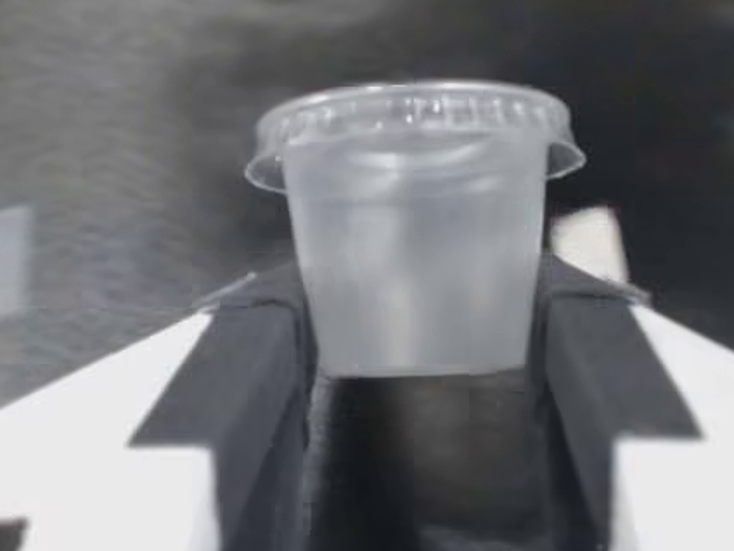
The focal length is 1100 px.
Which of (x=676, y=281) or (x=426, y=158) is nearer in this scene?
(x=426, y=158)

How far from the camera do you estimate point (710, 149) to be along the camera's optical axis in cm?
16.6

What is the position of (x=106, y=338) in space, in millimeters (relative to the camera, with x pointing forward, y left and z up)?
(182, 42, -10)

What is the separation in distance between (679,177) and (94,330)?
9.7 centimetres

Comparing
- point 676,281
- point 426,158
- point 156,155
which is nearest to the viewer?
point 426,158

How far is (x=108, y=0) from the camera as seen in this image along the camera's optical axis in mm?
211

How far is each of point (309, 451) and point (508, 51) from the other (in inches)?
2.88

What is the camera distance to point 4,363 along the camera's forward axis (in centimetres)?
18.5

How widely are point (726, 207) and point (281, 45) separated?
0.269 ft

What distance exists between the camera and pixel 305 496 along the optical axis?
0.527ft

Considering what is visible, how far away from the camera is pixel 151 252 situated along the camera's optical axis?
18.6 cm

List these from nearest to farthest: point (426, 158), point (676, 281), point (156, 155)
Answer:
1. point (426, 158)
2. point (676, 281)
3. point (156, 155)

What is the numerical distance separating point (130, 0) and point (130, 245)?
0.052 meters

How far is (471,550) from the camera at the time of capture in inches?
5.97

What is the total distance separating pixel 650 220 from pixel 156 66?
0.307ft

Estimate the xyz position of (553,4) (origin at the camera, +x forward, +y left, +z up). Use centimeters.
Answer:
(18.4, -3.1, 4.5)

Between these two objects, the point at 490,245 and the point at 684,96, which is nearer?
the point at 490,245

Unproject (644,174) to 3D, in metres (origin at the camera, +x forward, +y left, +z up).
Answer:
(0.167, -0.042, 0.015)

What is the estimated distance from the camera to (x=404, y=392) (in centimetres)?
16.4

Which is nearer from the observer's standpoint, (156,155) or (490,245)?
(490,245)

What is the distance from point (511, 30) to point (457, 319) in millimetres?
89

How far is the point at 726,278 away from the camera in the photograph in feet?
0.515

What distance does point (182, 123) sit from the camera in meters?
0.195
